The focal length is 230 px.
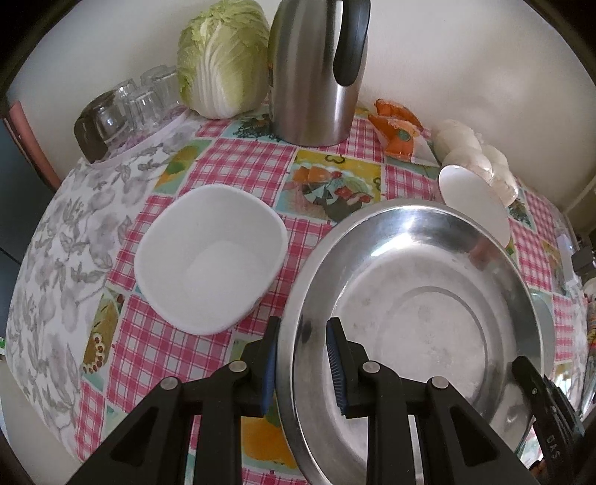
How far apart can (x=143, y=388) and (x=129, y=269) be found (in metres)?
0.129

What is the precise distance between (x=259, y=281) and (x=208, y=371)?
9.4 cm

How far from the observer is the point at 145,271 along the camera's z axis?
0.144 m

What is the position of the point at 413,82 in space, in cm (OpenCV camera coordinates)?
(21.5, -34.9, 30.0)

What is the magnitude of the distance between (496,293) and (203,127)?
17.76 inches

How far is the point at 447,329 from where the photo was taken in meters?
0.146

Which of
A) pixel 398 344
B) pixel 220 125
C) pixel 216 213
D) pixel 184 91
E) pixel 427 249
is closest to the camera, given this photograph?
pixel 398 344

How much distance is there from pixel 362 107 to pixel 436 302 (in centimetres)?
38.7

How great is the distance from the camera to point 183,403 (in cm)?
6.1

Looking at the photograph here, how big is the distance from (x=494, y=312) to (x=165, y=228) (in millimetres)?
296

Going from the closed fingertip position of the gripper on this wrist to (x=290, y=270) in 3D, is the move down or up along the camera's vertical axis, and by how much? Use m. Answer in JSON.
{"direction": "up", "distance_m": 0.028}

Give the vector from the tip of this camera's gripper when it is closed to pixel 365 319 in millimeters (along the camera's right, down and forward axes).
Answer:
(42, 3, 13)

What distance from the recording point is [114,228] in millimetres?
222

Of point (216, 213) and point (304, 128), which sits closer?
point (216, 213)

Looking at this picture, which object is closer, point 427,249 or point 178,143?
point 427,249

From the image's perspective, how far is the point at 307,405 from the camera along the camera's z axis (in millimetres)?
109

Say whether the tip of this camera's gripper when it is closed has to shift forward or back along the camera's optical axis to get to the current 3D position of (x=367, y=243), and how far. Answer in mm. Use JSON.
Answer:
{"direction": "forward", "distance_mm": 22}

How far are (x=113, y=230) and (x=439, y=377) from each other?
0.345m

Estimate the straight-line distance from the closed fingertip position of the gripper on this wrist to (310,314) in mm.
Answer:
11

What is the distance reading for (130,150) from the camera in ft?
0.887

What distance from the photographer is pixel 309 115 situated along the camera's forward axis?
0.249 m

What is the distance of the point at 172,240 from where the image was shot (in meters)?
0.174

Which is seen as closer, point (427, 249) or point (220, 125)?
point (427, 249)

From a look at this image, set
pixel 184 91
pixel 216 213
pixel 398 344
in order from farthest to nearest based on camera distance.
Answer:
pixel 184 91, pixel 216 213, pixel 398 344

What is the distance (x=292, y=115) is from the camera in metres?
0.254

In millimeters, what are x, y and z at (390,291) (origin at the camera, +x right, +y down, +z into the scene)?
(63, 20, 154)

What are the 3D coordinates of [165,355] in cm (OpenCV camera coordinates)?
(-12.6, 8.5, 17.2)
